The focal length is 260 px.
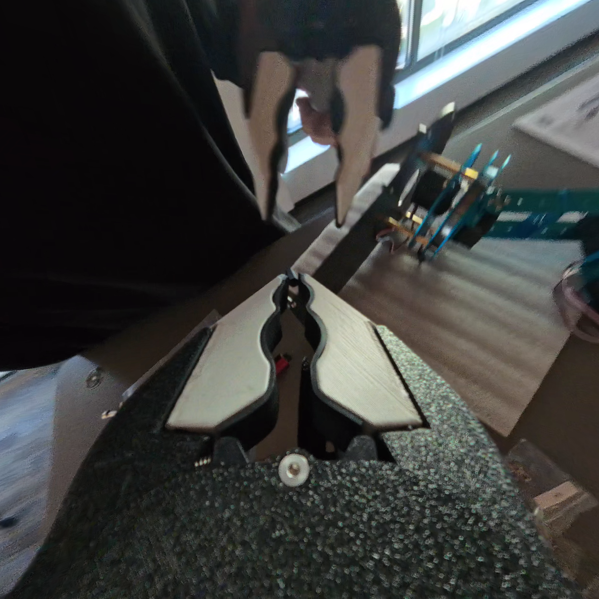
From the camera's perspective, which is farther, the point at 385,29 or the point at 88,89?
the point at 88,89

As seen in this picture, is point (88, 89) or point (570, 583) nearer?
point (570, 583)

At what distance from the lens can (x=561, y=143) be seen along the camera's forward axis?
37.7 centimetres

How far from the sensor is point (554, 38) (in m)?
1.84

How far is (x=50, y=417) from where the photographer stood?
1.75 m

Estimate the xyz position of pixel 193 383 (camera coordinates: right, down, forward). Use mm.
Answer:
(-30, 24, 73)

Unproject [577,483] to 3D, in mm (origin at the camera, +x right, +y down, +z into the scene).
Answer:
(229, 152, 215)

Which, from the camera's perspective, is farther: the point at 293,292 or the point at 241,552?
the point at 293,292

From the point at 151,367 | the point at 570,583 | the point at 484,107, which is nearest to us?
the point at 570,583

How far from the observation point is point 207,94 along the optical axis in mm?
289

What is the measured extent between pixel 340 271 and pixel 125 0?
0.28 meters

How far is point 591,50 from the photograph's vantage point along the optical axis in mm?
1938

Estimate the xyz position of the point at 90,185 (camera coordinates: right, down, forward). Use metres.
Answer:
(-0.205, -0.111, 0.256)

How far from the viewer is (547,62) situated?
6.535ft

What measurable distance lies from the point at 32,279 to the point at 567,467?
0.55 metres

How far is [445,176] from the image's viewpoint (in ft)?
0.87

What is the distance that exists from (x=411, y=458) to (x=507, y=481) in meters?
0.02

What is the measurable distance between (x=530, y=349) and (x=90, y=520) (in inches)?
13.85

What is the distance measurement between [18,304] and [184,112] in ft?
0.94

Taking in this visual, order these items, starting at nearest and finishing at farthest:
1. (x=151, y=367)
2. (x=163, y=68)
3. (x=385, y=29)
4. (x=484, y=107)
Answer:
(x=385, y=29), (x=163, y=68), (x=151, y=367), (x=484, y=107)

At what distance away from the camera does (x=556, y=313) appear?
0.28m

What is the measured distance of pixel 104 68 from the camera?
0.21 m

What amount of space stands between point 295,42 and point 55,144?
216mm
